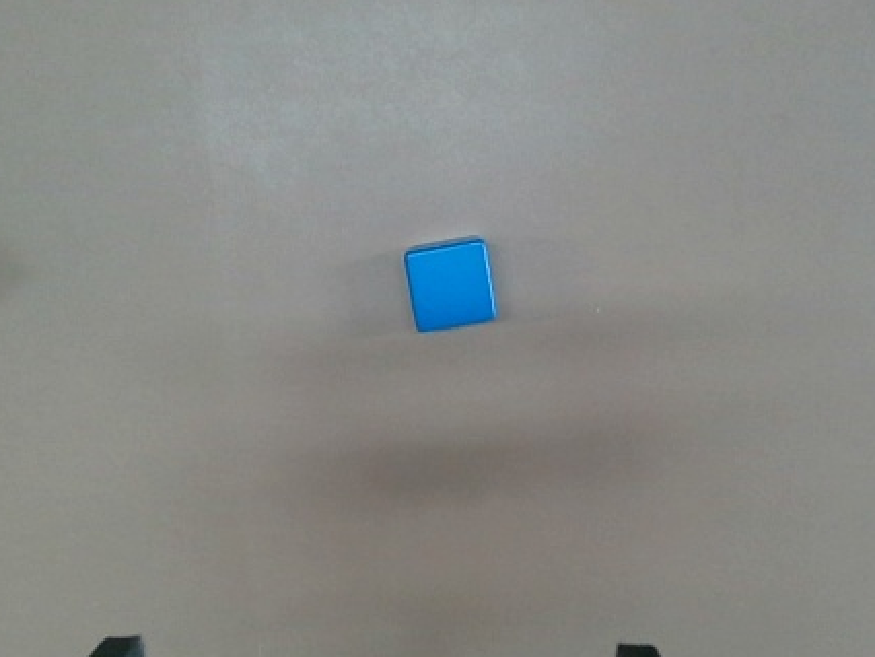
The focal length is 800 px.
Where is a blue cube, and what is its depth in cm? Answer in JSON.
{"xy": [449, 283], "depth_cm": 48.8}
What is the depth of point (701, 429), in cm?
55.6
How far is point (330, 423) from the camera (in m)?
0.553
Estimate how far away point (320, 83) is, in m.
0.501
